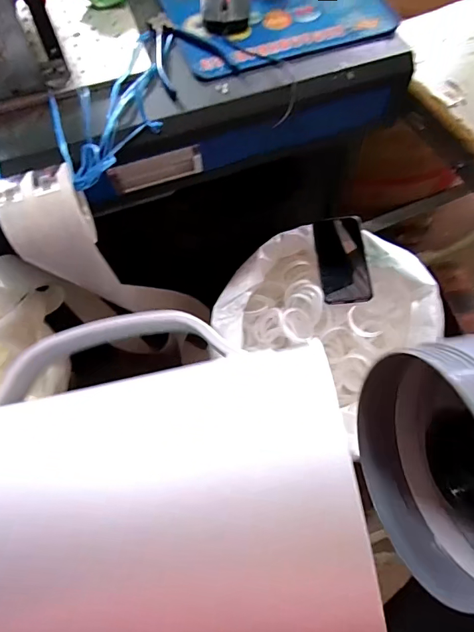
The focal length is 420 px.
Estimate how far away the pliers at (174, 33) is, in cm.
47.3
